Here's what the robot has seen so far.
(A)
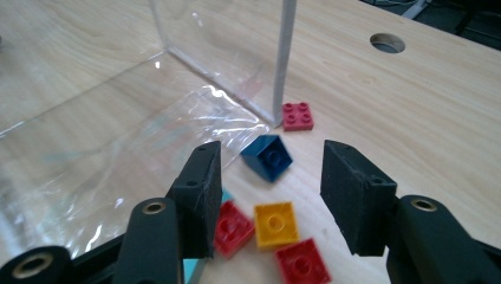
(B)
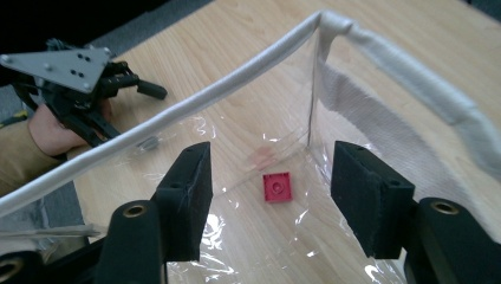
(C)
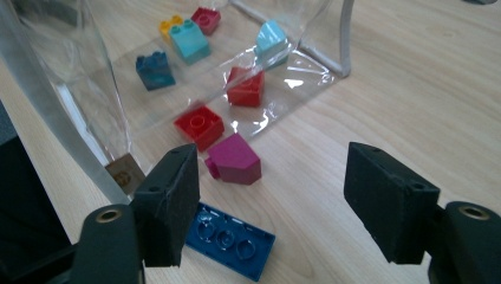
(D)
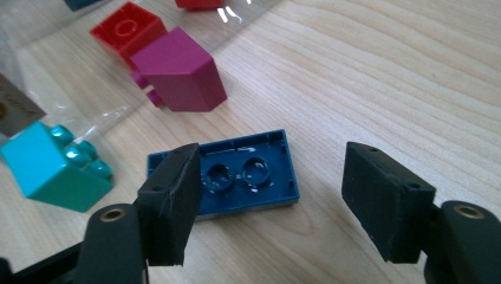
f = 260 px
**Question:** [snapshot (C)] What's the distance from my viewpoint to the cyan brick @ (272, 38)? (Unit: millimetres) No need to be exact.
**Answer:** 255

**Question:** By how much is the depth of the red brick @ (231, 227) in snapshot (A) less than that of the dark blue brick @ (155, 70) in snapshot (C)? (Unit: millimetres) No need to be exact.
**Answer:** 61

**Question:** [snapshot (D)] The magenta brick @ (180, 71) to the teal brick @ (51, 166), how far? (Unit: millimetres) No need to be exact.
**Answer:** 65

